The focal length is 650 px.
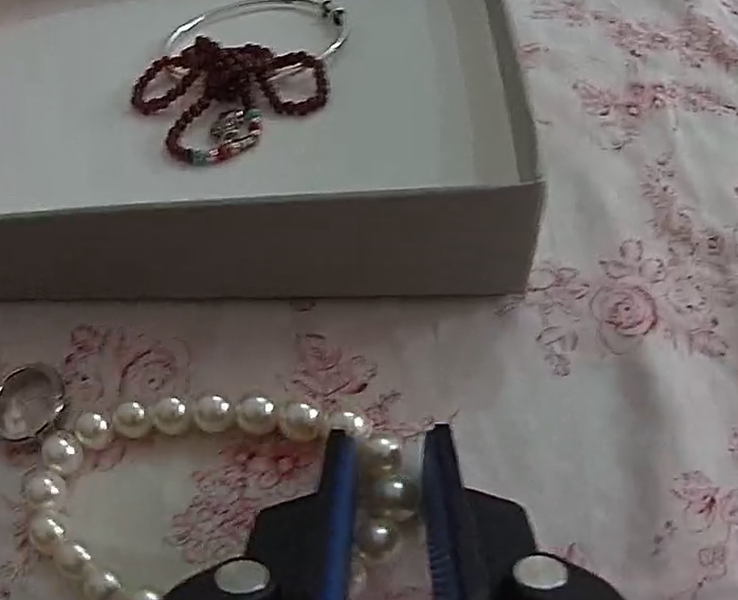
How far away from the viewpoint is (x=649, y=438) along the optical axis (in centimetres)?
12.7

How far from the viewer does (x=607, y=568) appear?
111mm

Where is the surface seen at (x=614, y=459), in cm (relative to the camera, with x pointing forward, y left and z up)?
(12.5, -5.0, -3.3)

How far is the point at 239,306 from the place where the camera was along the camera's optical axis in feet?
0.51

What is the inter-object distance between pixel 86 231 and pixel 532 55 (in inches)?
6.51

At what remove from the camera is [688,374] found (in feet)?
0.45

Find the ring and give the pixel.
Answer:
(28, 399)

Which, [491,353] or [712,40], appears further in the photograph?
[712,40]

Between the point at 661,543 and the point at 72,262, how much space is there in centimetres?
14.4

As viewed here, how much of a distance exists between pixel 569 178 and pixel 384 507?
0.355 ft

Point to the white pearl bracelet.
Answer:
[223,436]

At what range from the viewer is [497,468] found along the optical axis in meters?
0.13

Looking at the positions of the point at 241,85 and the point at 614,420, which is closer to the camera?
the point at 614,420

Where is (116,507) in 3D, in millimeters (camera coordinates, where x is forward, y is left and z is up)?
(126, 53, -44)

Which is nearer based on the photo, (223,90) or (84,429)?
(84,429)

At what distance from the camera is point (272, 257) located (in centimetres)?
14.1

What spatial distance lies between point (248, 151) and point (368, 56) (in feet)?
0.20

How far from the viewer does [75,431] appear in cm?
13.6

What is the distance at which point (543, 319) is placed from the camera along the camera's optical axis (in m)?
0.15
